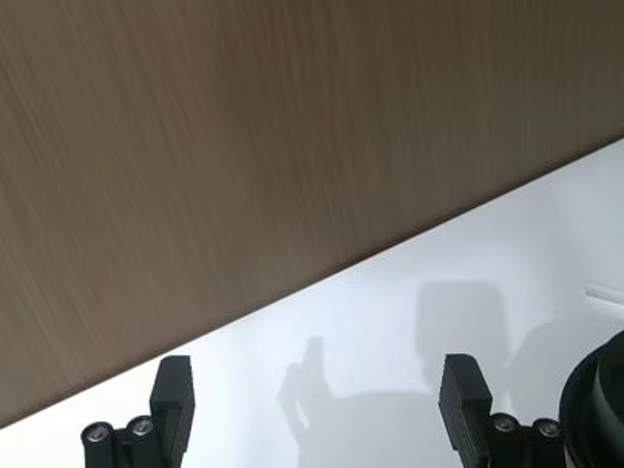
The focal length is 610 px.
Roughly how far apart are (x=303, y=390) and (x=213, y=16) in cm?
21.3

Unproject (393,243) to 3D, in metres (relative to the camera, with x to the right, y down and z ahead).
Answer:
(0.061, 0.007, 0.460)

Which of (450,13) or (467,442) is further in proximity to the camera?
(450,13)

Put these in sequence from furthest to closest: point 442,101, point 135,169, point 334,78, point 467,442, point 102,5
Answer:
1. point 442,101
2. point 334,78
3. point 135,169
4. point 102,5
5. point 467,442

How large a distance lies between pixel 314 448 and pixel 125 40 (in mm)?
231

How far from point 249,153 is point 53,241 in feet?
0.41

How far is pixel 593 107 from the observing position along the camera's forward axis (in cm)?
51.1

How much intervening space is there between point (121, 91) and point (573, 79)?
0.35m

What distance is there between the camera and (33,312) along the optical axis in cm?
34.5

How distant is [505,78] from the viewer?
0.45 metres

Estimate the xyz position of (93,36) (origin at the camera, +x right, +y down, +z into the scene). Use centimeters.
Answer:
(-11.2, -10.1, 31.1)

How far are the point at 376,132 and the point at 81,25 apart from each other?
19.8cm

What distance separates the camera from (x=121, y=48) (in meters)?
0.32

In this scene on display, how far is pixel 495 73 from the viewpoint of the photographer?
0.45 metres

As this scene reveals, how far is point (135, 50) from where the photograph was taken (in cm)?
32.3

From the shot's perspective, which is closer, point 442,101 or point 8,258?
point 8,258

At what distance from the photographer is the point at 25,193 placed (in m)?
0.32

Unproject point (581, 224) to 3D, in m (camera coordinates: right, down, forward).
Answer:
(0.190, -0.006, 0.432)

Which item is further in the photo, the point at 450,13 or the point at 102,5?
the point at 450,13

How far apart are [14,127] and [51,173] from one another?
0.03m

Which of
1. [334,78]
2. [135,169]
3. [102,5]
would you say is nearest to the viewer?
[102,5]

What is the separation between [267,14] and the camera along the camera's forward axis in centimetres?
35.1

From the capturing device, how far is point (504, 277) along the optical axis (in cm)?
39.3
